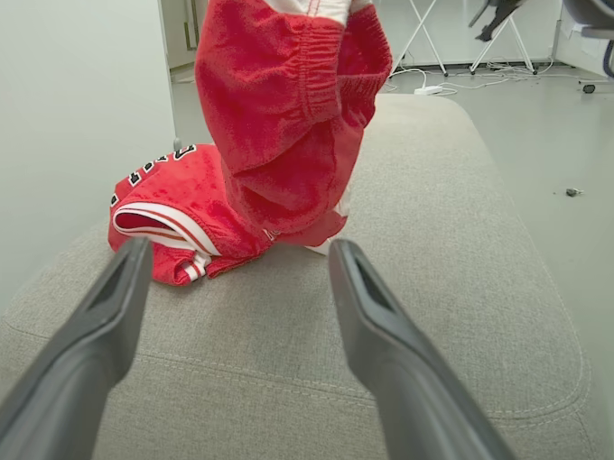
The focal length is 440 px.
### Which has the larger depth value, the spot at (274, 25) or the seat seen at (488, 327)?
The seat seen at (488, 327)

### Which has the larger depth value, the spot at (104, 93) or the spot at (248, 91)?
The spot at (104, 93)

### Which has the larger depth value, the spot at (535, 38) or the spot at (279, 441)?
The spot at (535, 38)

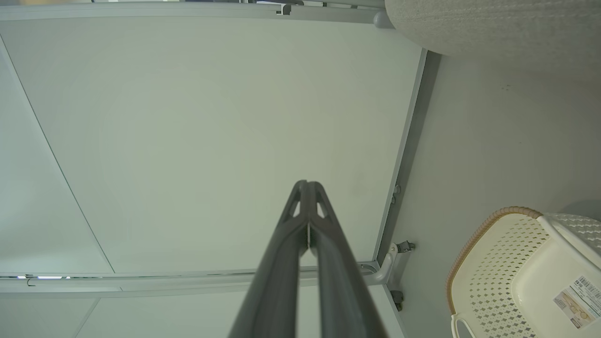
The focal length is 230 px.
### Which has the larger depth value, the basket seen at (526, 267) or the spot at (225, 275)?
The spot at (225, 275)

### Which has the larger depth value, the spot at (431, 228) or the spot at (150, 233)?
The spot at (150, 233)

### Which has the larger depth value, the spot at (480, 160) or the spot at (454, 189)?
The spot at (454, 189)

